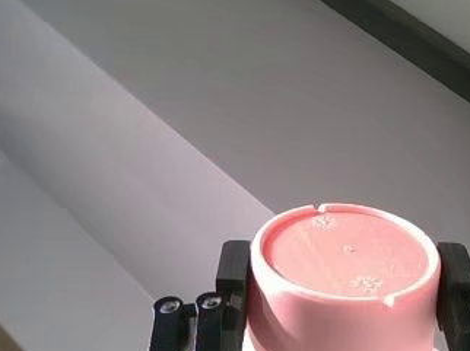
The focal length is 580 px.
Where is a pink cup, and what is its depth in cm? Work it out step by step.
Pixel: (345, 273)
Opposite edges: (250, 292), (435, 292)
Span in the image = 435 - 250 = 185 px
Actual span: about 5.2 cm
Distance from the camera = focal length * actual span / span in the image = 580 * 5.2 / 185 = 16.3 cm
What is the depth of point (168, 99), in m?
0.725
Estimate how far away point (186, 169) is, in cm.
73.2
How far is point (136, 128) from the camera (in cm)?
75.9
